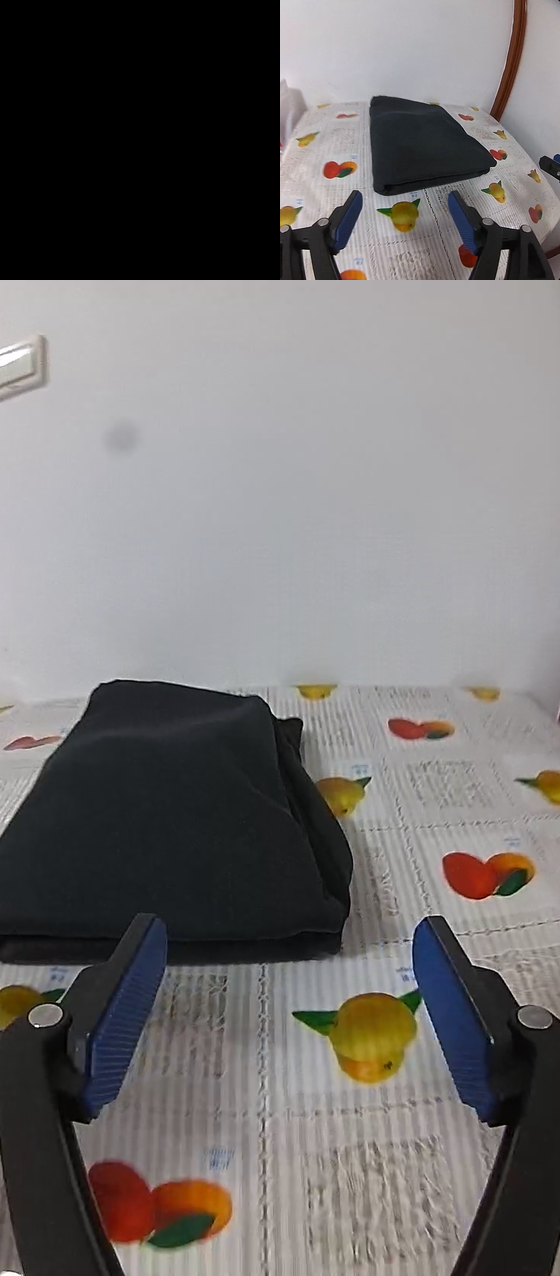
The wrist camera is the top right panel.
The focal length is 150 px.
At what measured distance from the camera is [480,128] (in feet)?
1.815

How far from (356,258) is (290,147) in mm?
361

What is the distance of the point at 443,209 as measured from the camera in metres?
0.256

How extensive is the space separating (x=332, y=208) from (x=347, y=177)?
79 millimetres

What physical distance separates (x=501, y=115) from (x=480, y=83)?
0.231 meters

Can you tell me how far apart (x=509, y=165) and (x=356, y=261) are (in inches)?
18.50

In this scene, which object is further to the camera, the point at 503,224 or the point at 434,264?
the point at 503,224

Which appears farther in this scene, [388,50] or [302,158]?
[388,50]

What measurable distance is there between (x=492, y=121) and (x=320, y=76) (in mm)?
774

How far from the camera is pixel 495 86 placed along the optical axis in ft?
2.280

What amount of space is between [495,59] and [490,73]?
8.5 centimetres

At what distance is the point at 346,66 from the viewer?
0.450 meters

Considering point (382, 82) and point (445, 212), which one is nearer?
point (445, 212)

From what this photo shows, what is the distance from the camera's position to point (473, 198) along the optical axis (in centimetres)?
28.2

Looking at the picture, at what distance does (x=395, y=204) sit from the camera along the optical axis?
0.244m

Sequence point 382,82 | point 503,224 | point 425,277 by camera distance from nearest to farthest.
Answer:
point 425,277 → point 503,224 → point 382,82

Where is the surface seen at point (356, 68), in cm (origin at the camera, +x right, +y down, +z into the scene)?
(-23.3, -27.9, 47.0)

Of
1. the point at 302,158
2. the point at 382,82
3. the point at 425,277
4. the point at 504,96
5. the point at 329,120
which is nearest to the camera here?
the point at 425,277

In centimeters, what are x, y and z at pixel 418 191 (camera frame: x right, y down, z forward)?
(-0.2, 10.2, 27.5)

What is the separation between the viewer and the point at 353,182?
0.267m

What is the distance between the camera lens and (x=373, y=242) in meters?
0.180

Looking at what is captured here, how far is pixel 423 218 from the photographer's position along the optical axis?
0.234 meters

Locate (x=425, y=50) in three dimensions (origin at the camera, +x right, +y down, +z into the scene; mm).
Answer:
(29, -352, 494)
